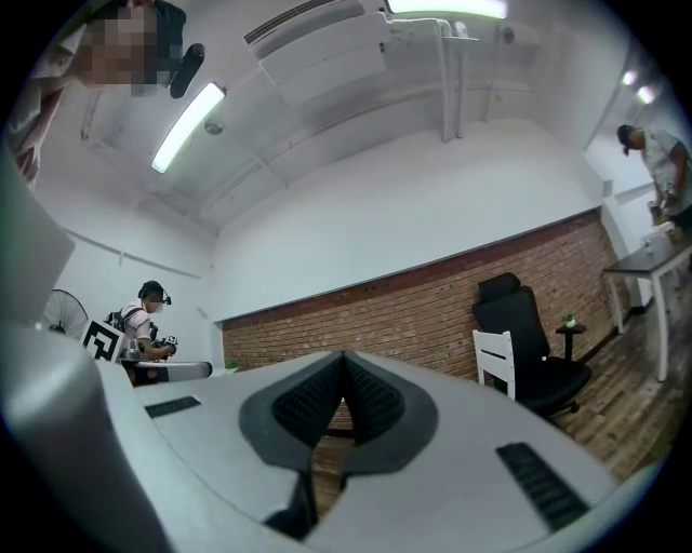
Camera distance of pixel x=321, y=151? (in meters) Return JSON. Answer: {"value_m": 1.75}
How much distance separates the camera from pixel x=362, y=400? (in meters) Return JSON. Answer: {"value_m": 0.08}
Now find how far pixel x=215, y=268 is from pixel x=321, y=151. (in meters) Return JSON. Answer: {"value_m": 2.45}
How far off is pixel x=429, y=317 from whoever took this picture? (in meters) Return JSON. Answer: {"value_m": 1.22}
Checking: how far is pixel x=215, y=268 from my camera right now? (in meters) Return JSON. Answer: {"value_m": 2.32}
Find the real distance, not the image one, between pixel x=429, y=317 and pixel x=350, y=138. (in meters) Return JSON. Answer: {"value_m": 2.11}
